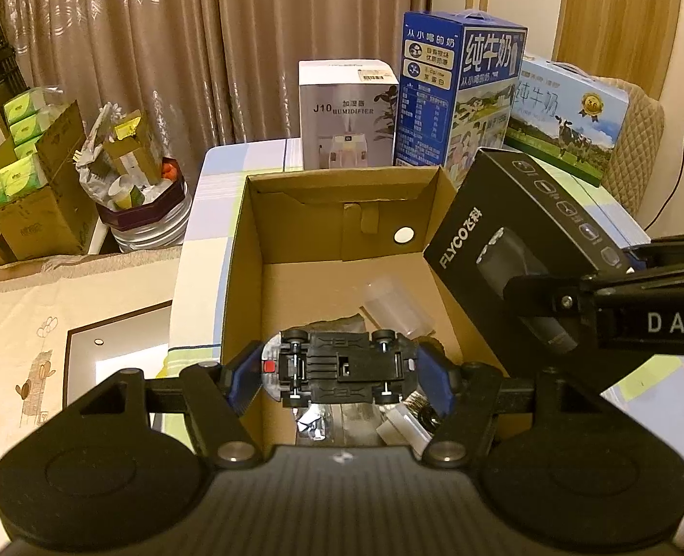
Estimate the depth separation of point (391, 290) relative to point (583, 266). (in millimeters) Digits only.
255
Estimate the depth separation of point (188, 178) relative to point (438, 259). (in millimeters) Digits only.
1316
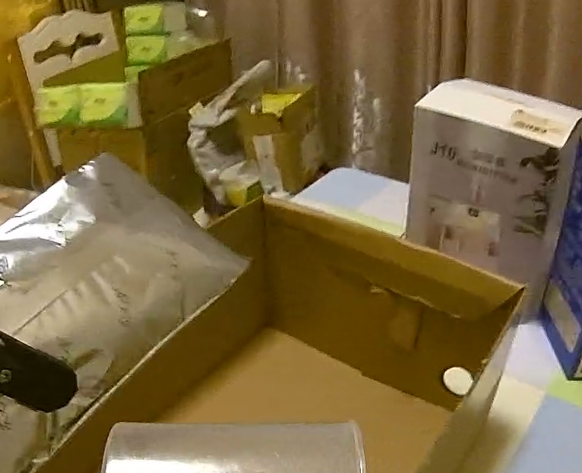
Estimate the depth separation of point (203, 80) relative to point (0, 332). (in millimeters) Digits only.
1169
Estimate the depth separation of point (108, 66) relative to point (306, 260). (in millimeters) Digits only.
965
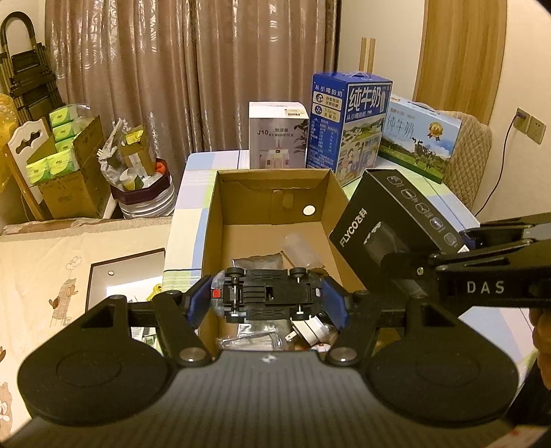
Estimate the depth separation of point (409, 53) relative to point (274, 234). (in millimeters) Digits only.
173
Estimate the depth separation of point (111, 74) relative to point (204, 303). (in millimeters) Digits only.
1067
